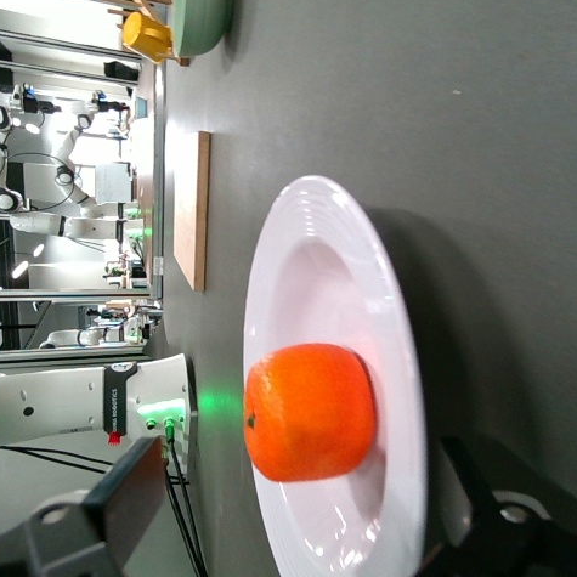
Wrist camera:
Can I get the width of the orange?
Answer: My estimate is 0.063 metres.
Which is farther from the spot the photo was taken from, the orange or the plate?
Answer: The plate sits farther back.
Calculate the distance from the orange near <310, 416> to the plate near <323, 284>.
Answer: Just about 0.080 metres.
